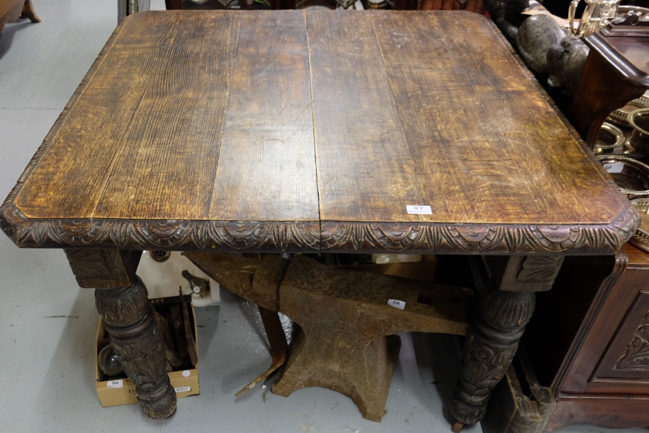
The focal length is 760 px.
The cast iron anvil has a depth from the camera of 1.78 m.
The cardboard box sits 1.88 m from the camera.
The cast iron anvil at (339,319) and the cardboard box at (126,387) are 0.57 m apart.
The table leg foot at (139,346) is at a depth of 1.67 m.
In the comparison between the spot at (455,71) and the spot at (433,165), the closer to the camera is the spot at (433,165).
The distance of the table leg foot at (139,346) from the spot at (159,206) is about 0.42 m.
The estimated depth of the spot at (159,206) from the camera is 1.40 m.
